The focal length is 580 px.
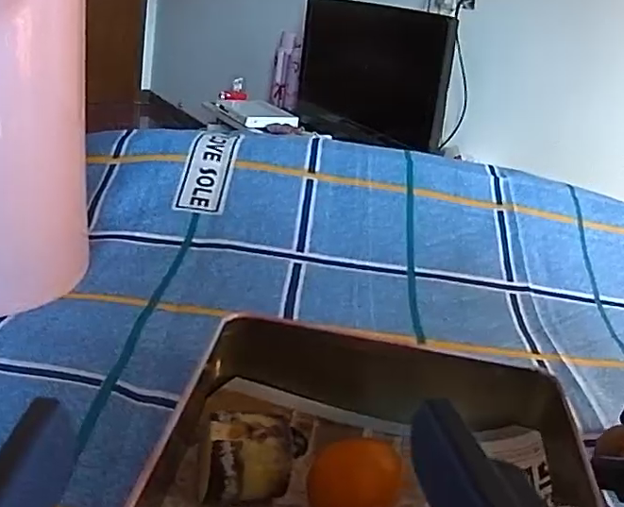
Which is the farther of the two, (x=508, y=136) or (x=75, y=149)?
(x=508, y=136)

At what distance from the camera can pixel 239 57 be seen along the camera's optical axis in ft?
9.975

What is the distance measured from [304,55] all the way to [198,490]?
2155 millimetres

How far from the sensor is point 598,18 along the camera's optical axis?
4.286ft

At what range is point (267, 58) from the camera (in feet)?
9.130

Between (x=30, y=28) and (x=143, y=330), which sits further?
(x=143, y=330)

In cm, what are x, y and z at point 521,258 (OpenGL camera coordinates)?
(16.2, -0.3, -42.4)

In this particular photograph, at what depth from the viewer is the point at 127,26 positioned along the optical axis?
159.64 inches

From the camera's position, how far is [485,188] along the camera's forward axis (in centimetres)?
46.5

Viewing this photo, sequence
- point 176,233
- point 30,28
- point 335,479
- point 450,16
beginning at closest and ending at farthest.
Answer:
1. point 335,479
2. point 30,28
3. point 176,233
4. point 450,16

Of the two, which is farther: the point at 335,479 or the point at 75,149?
the point at 75,149

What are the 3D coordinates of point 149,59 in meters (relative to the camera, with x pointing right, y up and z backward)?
(-1.257, 1.542, -4.264)

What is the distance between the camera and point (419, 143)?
173.1 centimetres

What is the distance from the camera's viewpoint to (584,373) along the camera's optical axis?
0.325 meters

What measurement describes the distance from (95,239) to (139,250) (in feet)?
0.118

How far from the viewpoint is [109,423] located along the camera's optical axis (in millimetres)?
227

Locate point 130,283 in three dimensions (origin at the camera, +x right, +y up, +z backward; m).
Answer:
(-0.110, -0.019, -0.340)

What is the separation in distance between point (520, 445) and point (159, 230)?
0.276 meters

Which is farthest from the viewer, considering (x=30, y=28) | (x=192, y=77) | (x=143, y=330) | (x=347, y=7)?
(x=192, y=77)

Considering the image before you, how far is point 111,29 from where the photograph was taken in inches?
157.11

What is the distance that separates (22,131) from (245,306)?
16.1 centimetres

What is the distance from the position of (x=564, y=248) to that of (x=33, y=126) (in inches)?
15.43

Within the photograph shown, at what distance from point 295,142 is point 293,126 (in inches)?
69.91
